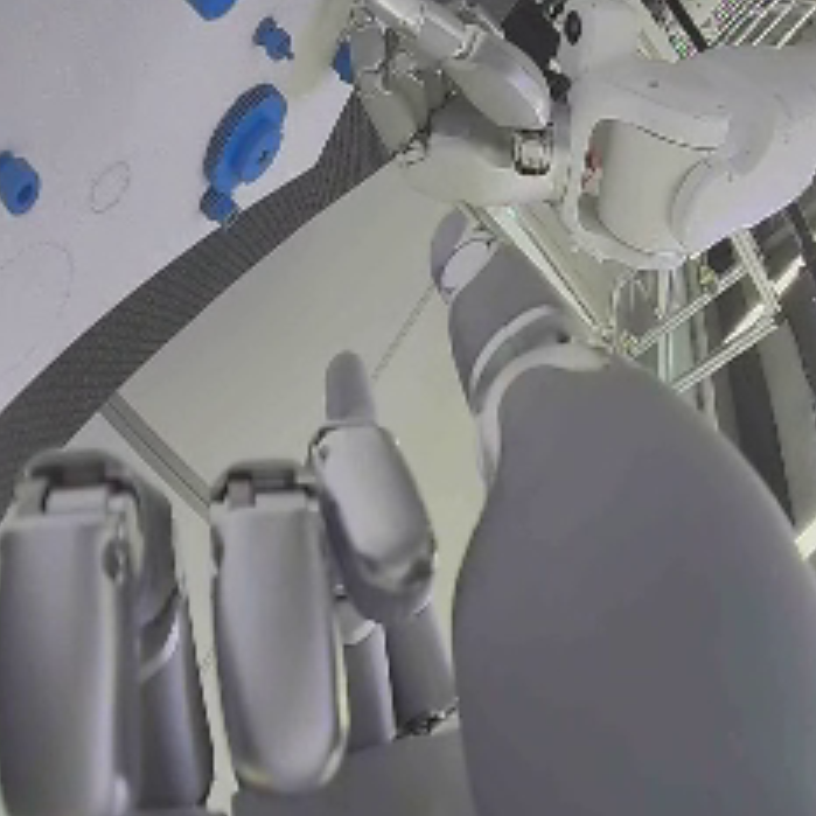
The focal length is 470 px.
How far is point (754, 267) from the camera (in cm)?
114.3
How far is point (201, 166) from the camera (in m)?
0.236
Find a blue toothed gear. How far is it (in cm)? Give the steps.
Location: (246, 138)
Opposite edges: (202, 208), (279, 91)
Apparent size = sqrt((279 - 202)^2 + (208 - 91)^2) = 140 px
Physical size ≈ 7.8 cm
Distance from the camera = focal length * physical size / apparent size = 470 * 7.8 / 140 = 26.2 cm
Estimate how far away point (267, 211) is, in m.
0.396
